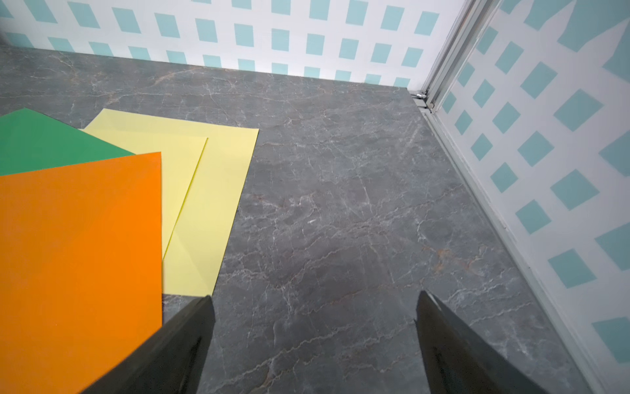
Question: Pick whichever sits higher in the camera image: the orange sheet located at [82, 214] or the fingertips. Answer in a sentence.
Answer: The orange sheet located at [82, 214] is higher in the camera image.

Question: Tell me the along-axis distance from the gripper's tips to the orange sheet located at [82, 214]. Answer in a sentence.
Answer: To be level with the orange sheet located at [82, 214], the gripper must still advance 4 inches.

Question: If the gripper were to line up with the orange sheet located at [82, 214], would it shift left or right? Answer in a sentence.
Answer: Relative to the gripper, the orange sheet located at [82, 214] is on the left.

